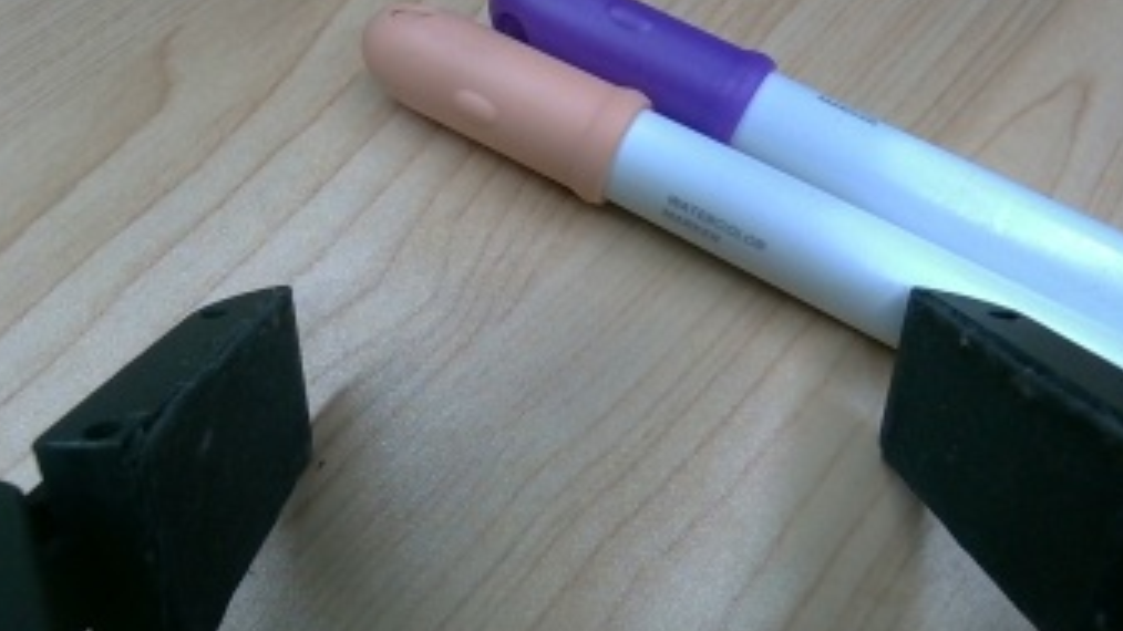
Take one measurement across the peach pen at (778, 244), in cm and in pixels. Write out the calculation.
True size ≈ 1.4 cm
Edges: (762, 277), (806, 188)
Apparent size = √((806 − 762)² + (277 − 188)²) = 99 px
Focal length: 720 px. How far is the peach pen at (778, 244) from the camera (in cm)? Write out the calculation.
Depth = focal length × true size ÷ apparent size = 720 × 1.4 ÷ 99 = 10.2 cm
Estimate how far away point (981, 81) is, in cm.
12.9
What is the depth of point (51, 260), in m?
0.11
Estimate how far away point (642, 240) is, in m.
0.11
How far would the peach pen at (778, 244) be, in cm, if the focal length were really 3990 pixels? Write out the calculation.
Depth = focal length × true size ÷ apparent size = 3990 × 1.4 ÷ 99 = 56.4 cm
